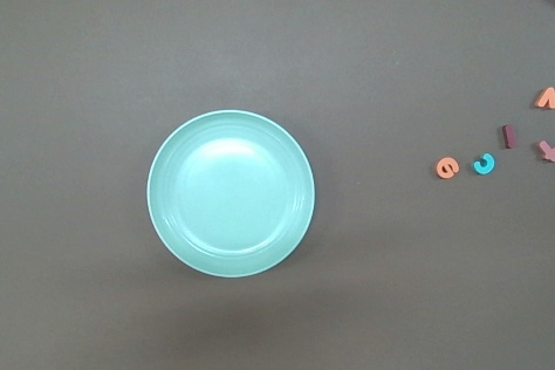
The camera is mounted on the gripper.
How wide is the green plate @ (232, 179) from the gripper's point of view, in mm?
196 mm
